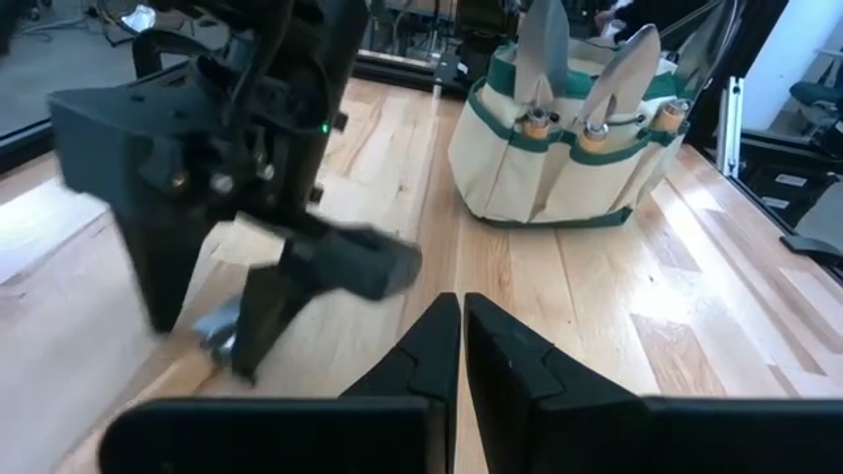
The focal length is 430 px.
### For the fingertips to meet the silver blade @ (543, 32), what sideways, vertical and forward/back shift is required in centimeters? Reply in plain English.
The arm brings its fingertips to the silver blade @ (543, 32) by translating the gripper 6.8 centimetres to the right, 9.0 centimetres up and 21.4 centimetres forward.

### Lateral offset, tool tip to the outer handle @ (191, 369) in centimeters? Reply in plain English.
The horizontal offset in the image from the tool tip to the outer handle @ (191, 369) is 13.7 centimetres to the left.

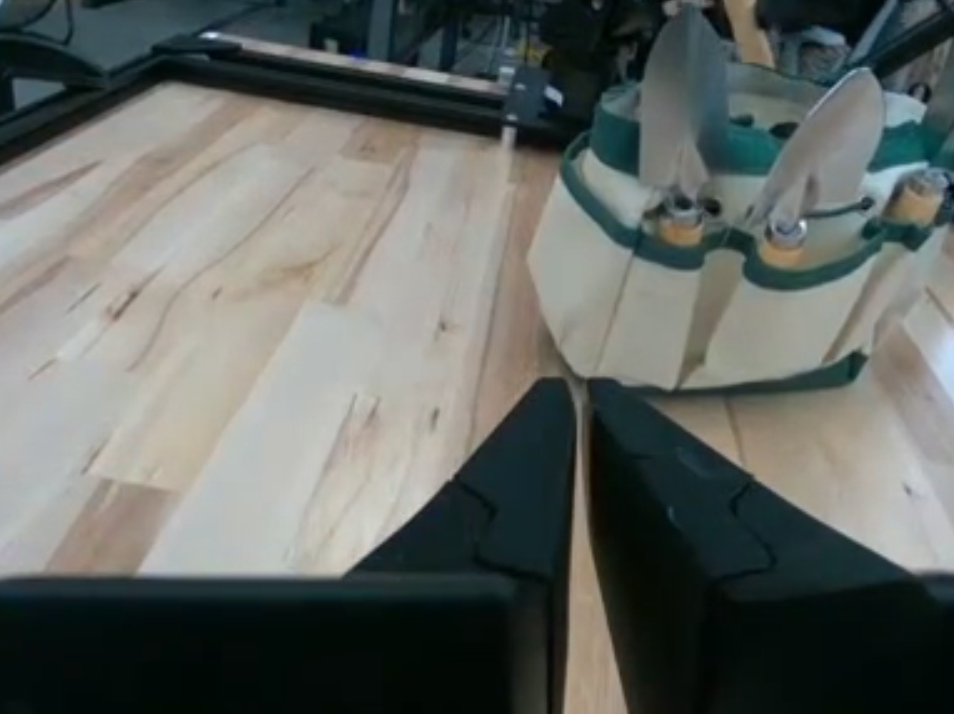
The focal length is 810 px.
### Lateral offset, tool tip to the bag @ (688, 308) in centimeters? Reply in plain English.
The horizontal offset in the image from the tool tip to the bag is 7.0 centimetres to the right.

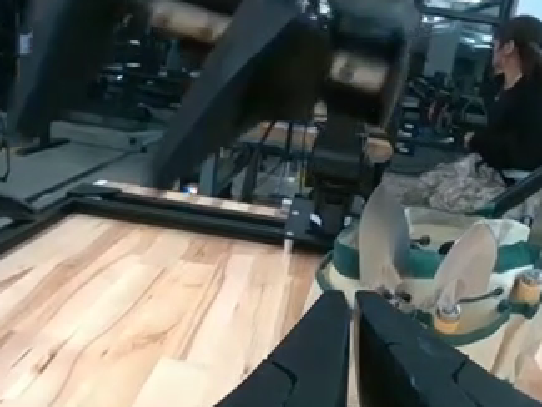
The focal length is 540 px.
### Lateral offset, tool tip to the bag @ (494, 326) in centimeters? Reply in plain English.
The horizontal offset in the image from the tool tip to the bag @ (494, 326) is 13.2 centimetres to the right.

